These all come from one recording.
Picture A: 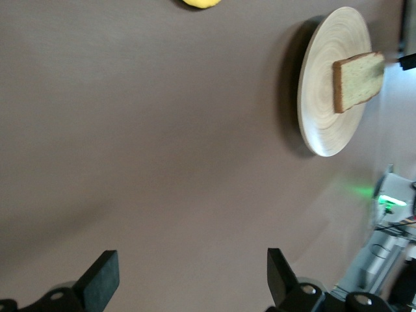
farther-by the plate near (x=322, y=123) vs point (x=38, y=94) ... 32.5 centimeters
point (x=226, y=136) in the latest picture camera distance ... 40.5 centimeters
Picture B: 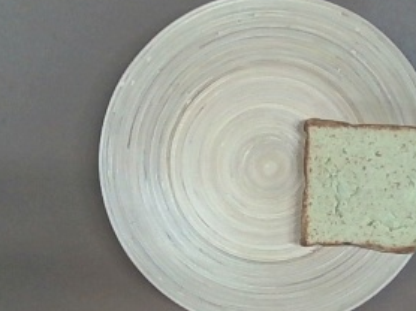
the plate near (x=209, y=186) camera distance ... 54.3 centimeters
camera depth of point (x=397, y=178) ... 49.0 centimeters
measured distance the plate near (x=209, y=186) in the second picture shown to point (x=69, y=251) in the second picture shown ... 15.2 centimeters
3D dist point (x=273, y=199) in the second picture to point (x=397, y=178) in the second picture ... 11.5 centimeters
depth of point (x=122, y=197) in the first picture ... 31.4 centimeters
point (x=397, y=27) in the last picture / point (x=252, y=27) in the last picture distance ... 13.6 centimeters
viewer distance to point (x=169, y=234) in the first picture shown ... 37.5 centimeters
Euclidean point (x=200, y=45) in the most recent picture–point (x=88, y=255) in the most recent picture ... 22.6 centimeters
